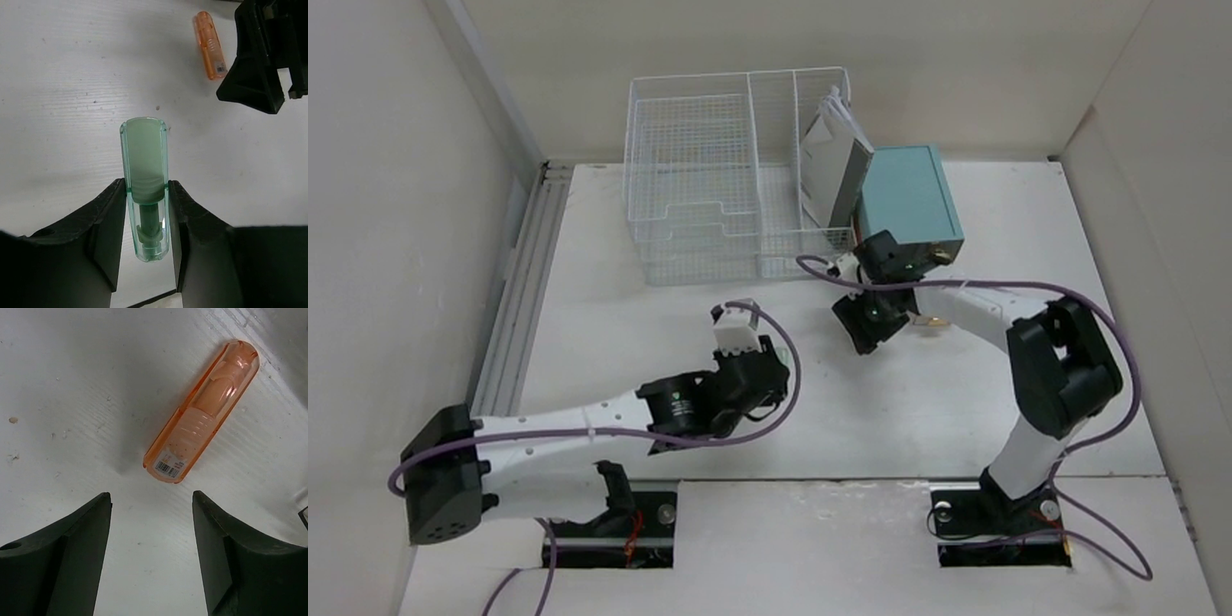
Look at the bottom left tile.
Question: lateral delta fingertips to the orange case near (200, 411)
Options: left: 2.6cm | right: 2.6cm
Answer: right: 2.6cm

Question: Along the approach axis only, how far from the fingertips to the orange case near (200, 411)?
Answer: 2.4cm

